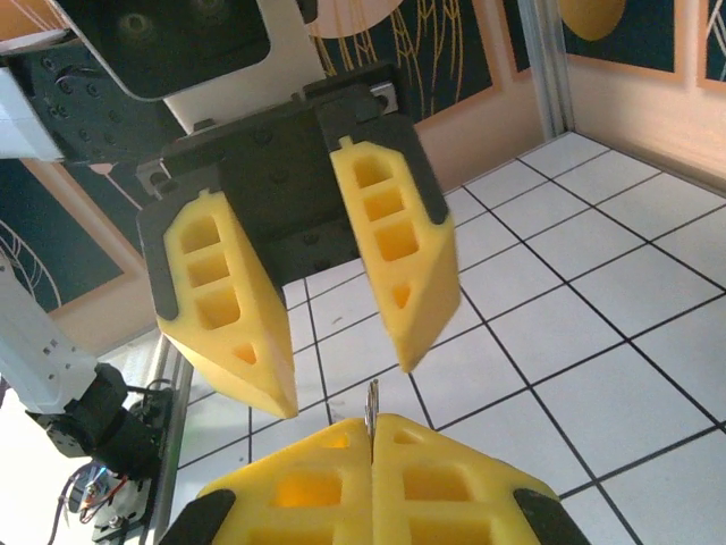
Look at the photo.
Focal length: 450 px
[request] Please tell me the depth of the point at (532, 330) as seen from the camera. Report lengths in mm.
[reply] 468 millimeters
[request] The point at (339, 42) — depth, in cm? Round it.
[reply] 66 centimeters
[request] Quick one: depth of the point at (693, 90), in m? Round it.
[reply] 0.50 meters
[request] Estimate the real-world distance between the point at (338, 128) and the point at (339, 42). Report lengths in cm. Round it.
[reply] 60 centimeters
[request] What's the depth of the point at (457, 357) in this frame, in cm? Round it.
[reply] 48 centimeters
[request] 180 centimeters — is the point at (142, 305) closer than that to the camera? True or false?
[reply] True
